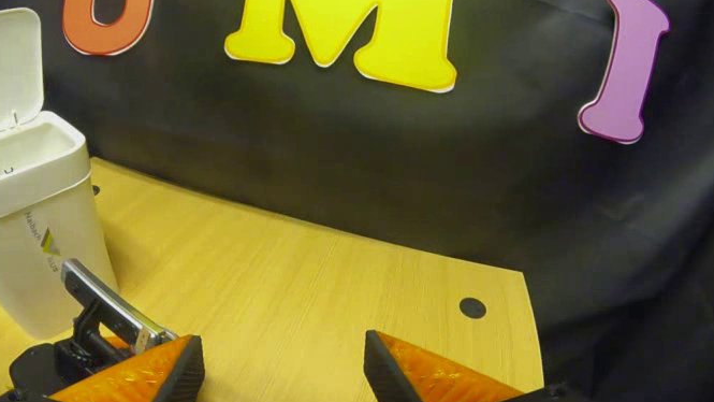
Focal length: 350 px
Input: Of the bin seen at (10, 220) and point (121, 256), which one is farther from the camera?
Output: point (121, 256)
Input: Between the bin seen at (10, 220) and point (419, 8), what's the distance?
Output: 59.4 cm
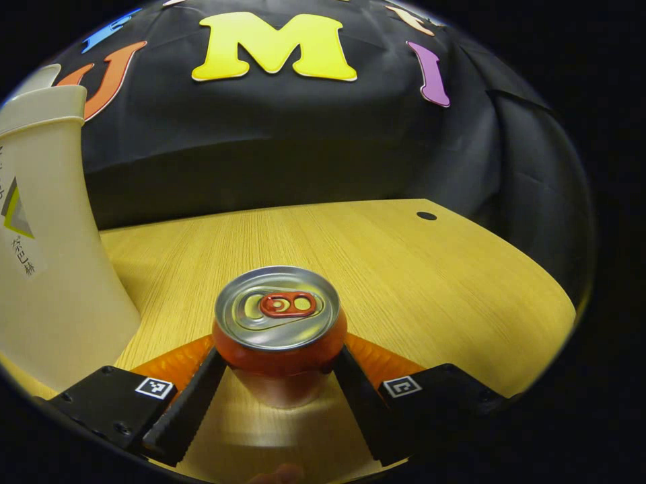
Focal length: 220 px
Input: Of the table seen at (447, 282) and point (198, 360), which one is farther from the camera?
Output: the table seen at (447, 282)
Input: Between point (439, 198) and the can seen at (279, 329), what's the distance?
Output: 71.1 cm
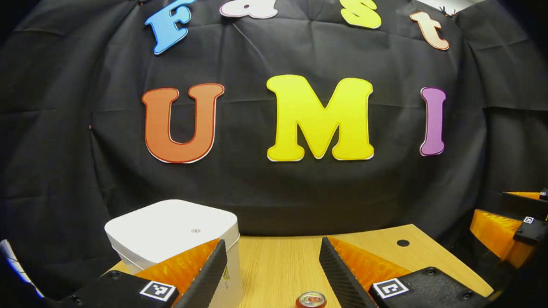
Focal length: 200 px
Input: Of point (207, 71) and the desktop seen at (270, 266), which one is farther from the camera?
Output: point (207, 71)
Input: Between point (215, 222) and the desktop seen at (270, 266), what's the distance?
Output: 33.9 cm
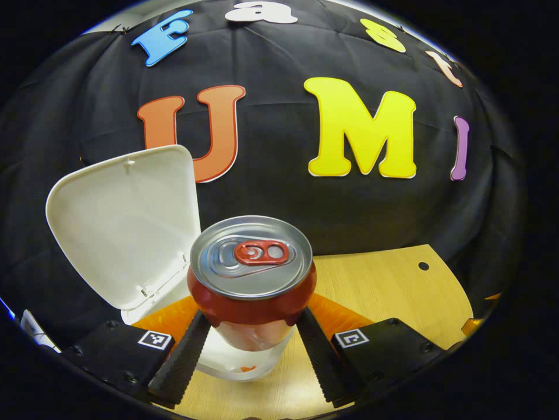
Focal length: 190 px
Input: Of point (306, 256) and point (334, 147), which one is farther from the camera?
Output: point (334, 147)
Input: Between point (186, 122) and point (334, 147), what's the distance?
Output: 38.1 cm
